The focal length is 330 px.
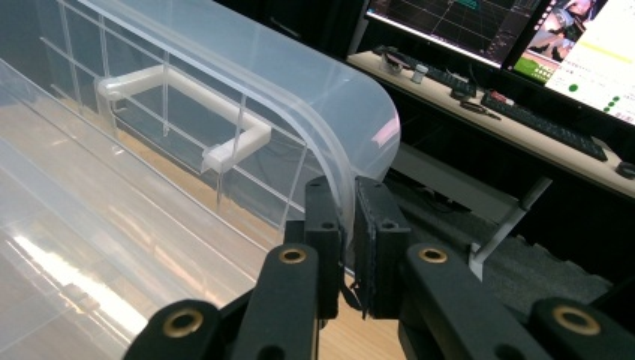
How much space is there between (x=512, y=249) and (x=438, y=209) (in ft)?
1.517

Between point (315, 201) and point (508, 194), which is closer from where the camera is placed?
point (315, 201)

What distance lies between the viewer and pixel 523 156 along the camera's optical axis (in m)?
0.900

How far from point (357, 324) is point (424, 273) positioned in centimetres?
35.5

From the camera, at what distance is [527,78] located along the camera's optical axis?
1.306 m

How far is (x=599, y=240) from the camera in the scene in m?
1.727

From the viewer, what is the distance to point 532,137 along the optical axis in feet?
3.419

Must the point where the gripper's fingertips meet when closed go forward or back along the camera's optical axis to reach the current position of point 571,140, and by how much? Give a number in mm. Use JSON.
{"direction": "forward", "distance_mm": 1019}

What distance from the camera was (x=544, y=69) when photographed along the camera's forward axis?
1.269m

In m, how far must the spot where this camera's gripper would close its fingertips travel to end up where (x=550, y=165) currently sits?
0.995

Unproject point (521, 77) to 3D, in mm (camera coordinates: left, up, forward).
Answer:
(-833, 418, 1314)

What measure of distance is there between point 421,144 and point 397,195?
340 millimetres

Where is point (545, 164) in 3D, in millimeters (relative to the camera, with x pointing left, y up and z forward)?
(-627, 43, 884)

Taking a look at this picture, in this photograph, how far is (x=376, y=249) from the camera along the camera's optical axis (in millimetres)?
78

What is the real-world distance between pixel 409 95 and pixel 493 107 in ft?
1.368

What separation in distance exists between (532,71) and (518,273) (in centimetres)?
102.7

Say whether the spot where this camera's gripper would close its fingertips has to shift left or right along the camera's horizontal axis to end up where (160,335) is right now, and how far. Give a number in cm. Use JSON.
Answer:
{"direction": "left", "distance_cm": 3.4}

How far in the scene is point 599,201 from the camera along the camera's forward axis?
2.846 feet

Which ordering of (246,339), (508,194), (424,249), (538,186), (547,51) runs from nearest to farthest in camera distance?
(246,339)
(424,249)
(547,51)
(538,186)
(508,194)

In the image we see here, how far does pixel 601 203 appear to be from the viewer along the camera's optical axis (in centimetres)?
86.6

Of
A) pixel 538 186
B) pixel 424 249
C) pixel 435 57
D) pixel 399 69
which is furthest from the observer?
pixel 435 57

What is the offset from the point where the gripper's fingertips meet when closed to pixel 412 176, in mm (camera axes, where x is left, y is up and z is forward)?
(-478, 26, 1542)

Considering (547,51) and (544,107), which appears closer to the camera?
(547,51)

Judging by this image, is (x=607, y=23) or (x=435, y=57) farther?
(x=435, y=57)

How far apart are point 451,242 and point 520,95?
2.616 ft

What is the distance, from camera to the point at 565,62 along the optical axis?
123.1cm

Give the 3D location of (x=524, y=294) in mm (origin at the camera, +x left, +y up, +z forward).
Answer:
(-1013, -557, 1573)
